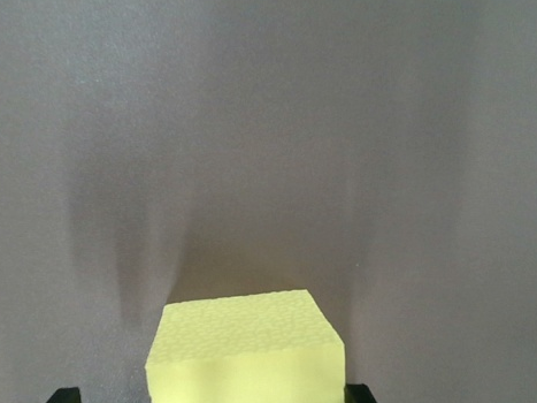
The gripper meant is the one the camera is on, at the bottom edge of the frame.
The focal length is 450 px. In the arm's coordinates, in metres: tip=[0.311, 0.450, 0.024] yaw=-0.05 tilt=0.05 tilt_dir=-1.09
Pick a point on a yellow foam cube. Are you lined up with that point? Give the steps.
Yellow foam cube: at (246, 370)
Where the gripper would land: (213, 393)
Offset right in the image ≈ 0.011 m
Offset up in the image ≈ 0.025 m
Image right, in the arm's axes = (cos(yaw), sin(yaw)) = (cos(-0.05), sin(-0.05)) = (0.999, -0.050)
Image up, in the arm's axes = (-sin(yaw), cos(yaw)) = (0.050, 0.999)
Move = offset right × image right + offset up × image up = 0.011 × (0.999, -0.050) + 0.025 × (0.050, 0.999) = (0.012, 0.024) m
New position = tip + move = (0.311, 0.450) + (0.012, 0.024) = (0.323, 0.474) m
Length of the move = √(0.012² + 0.024²) = 0.027 m
Lined up (within 0.02 m)? 0.027 ≥ 0.02, so no
